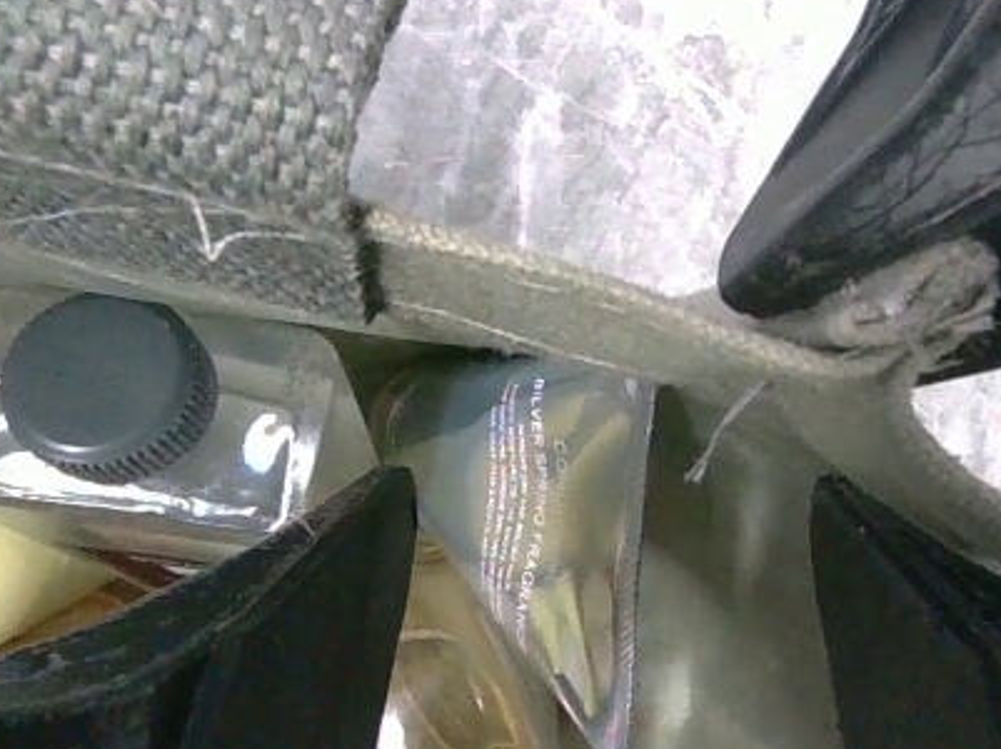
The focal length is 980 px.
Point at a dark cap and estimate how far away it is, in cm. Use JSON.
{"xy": [111, 383], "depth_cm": 17.8}
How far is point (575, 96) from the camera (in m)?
0.353
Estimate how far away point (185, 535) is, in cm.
19.7
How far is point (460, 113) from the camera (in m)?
0.350
